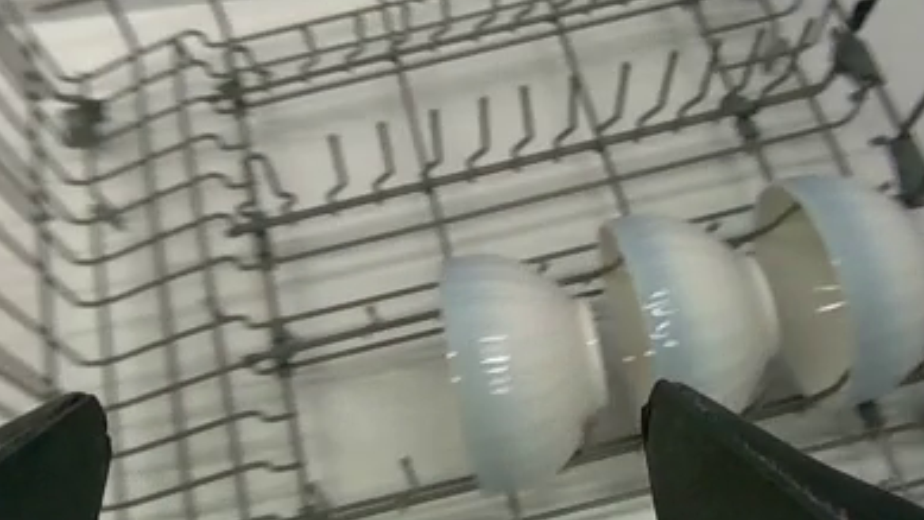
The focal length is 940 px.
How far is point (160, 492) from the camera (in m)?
0.52
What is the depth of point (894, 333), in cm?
40.8
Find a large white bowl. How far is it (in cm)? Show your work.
Pixel: (856, 274)
Edges: (828, 176), (882, 395)
Apparent size = sqrt((882 - 828)^2 + (395 - 176)^2) = 226 px
True size ≈ 10.3 cm
Depth = focal length * true size / apparent size = 940 * 10.3 / 226 = 42.8 cm
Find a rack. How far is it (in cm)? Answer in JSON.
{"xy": [210, 184], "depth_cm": 59.9}
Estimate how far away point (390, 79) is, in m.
0.62
